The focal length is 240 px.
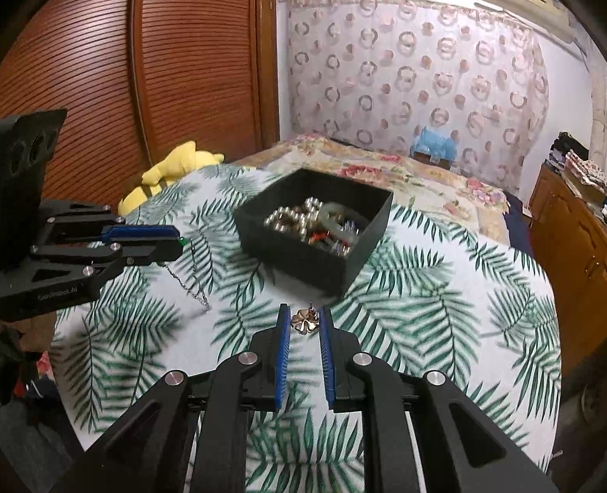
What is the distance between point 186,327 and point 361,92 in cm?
213.4

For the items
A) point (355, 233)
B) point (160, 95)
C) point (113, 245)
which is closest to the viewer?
point (113, 245)

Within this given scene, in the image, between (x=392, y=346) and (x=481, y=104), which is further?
(x=481, y=104)

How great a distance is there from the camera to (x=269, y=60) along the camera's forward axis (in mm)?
1713

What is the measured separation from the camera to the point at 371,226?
210 mm

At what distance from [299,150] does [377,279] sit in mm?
1202

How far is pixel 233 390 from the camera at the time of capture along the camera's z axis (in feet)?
0.202

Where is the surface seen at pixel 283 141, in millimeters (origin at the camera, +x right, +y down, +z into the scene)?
(-131, -674, 1431)

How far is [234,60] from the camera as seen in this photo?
3.055 feet

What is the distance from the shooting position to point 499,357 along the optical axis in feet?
0.488

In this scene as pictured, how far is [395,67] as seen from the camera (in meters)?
1.424

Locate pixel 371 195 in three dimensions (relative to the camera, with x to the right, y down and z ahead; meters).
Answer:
(0.080, -0.061, 0.271)

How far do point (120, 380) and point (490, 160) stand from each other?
2.250 meters

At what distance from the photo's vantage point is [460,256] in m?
0.251

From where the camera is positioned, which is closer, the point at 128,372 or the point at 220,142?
the point at 128,372

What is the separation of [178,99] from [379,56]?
1592mm

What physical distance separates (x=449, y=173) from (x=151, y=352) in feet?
4.772

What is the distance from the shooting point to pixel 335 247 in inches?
9.57

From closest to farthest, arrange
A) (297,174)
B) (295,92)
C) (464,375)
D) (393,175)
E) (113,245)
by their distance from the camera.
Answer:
(113,245) < (464,375) < (297,174) < (393,175) < (295,92)

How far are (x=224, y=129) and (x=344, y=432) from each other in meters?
1.301

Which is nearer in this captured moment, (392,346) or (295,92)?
(392,346)

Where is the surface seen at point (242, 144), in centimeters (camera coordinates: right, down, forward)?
(-34.7, -58.5, 126.2)

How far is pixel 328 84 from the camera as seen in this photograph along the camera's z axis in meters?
1.785
